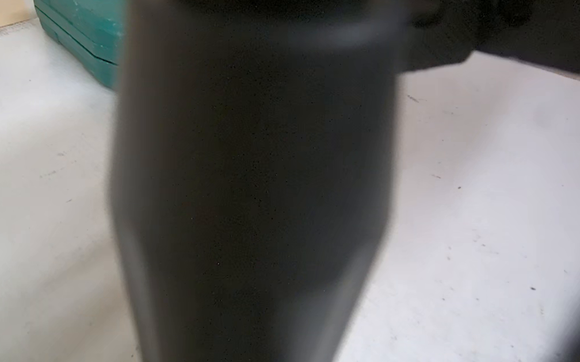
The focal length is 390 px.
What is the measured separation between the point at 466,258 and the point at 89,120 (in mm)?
272

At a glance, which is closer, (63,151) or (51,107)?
(63,151)

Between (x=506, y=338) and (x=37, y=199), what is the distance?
0.867ft

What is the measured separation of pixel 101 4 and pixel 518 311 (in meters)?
0.353

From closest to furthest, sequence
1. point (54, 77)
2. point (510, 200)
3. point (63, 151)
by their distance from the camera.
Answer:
point (63, 151) < point (510, 200) < point (54, 77)

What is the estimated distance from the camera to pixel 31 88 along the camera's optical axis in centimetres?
30.0

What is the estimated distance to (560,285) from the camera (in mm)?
235

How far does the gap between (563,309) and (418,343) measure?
8.8cm

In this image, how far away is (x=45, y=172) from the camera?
23.0 cm

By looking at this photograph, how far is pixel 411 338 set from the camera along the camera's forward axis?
0.192 meters

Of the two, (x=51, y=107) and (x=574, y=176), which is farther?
(x=574, y=176)

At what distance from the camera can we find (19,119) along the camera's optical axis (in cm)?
26.8

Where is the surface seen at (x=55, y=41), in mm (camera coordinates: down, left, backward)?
(-134, 241, -369)

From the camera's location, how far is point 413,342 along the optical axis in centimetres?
19.0

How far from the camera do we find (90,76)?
328 mm

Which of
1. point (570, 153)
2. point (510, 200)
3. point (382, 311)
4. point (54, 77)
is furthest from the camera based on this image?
point (570, 153)

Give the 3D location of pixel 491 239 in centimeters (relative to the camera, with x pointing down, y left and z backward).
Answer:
(3.4, -11.9, -25.4)

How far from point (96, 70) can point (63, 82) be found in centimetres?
3.6

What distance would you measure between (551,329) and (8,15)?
551mm

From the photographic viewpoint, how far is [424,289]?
21.5 cm

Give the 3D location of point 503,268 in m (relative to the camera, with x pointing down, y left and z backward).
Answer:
(0.047, -0.118, -0.237)

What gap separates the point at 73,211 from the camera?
21.1 centimetres

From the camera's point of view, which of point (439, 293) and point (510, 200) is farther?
point (510, 200)
